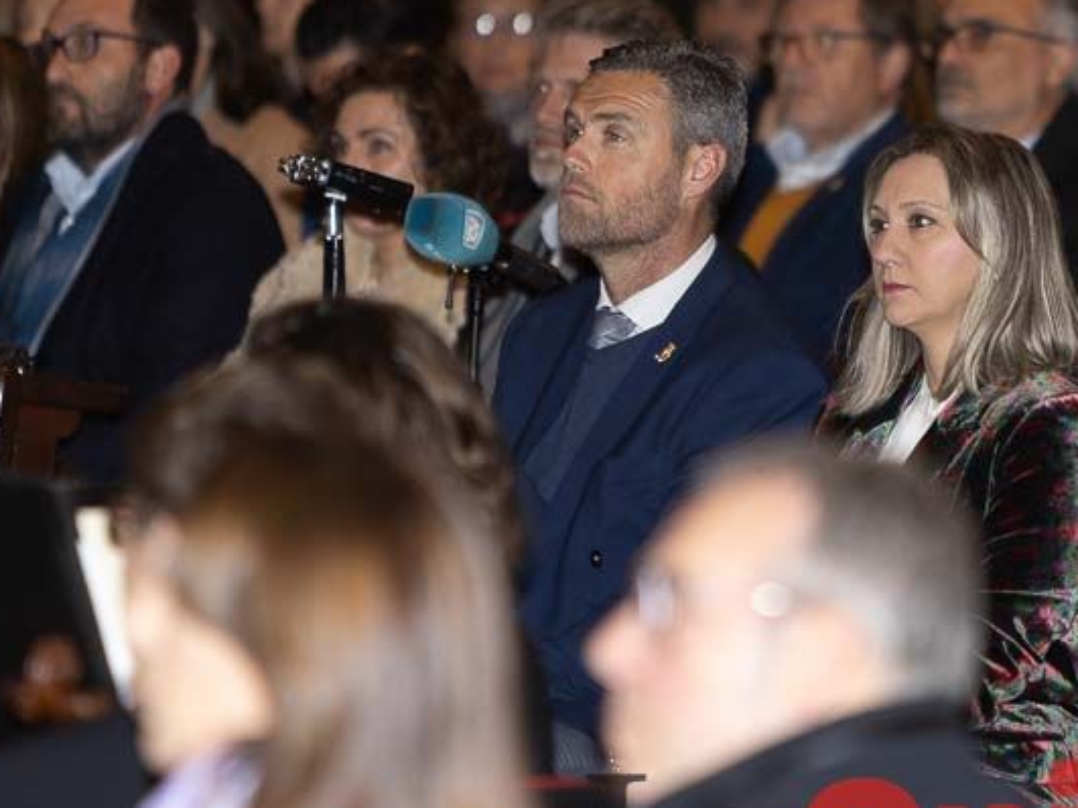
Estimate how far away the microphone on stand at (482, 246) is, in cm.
1132.5
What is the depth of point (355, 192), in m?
11.710
